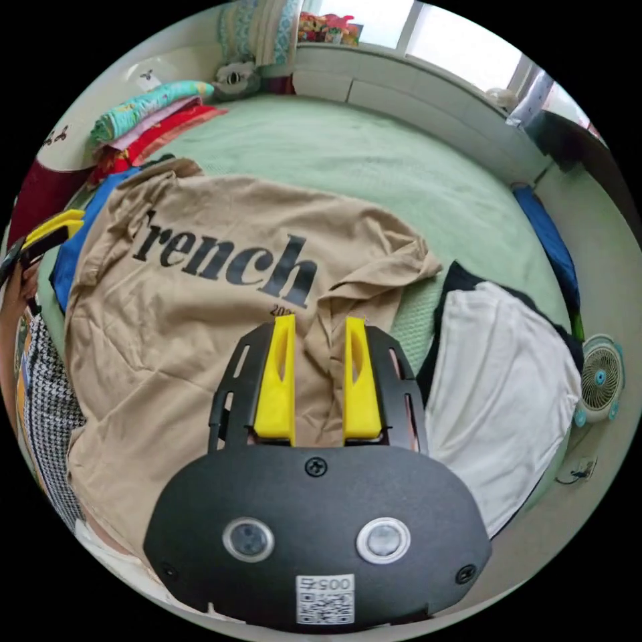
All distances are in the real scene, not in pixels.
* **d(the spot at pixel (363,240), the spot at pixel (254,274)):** 6.5 inches.
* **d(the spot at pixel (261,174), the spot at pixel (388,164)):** 13.7 inches.
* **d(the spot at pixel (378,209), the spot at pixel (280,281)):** 8.1 inches.
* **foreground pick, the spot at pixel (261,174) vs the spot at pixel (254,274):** The spot at pixel (254,274).
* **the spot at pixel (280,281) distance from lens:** 9.3 inches.
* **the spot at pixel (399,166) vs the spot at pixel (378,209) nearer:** The spot at pixel (378,209).
